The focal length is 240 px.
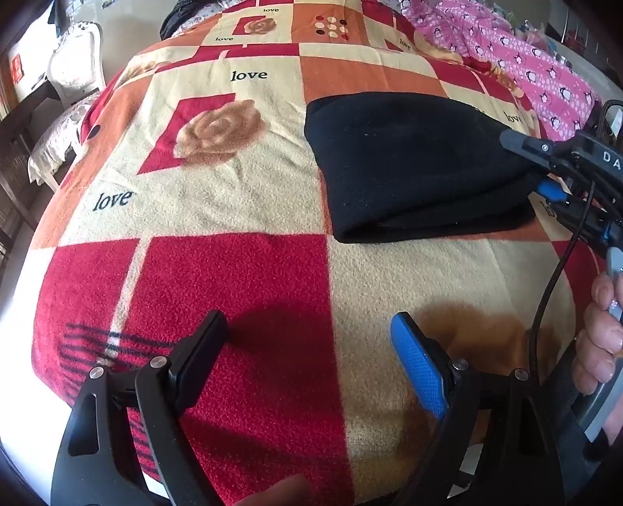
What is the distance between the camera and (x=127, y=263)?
0.447 ft

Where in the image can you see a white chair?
[73,74]

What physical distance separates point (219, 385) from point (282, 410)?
3.3cm

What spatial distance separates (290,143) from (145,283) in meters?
0.171

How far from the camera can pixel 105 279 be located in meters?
0.128

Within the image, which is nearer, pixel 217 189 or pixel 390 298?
pixel 390 298

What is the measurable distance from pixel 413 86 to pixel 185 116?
343 mm

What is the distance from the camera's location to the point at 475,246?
0.154 m

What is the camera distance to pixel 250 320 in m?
0.122

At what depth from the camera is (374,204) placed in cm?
13.1

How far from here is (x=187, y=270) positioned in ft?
0.449

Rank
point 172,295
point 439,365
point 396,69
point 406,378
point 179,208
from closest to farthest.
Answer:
point 439,365 → point 406,378 → point 172,295 → point 179,208 → point 396,69

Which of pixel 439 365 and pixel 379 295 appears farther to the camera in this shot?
pixel 379 295

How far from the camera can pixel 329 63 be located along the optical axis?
0.285m

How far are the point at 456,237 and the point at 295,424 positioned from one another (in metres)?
0.165

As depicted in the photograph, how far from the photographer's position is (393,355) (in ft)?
0.368

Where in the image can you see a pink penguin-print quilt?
(518,51)

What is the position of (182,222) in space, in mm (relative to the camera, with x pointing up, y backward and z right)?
(23, -156, -91)

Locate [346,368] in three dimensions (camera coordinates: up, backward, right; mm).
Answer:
(-56, -108, 19)
